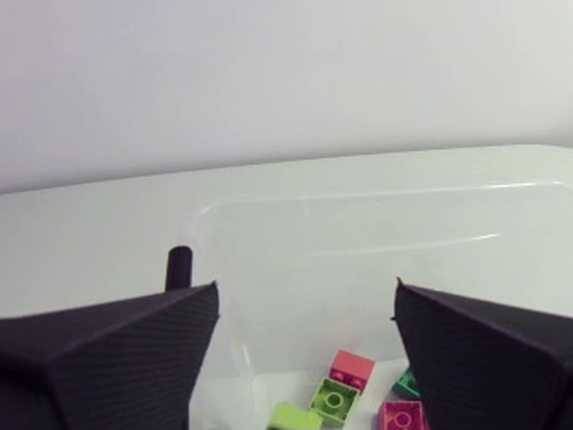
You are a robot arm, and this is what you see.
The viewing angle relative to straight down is 48°.
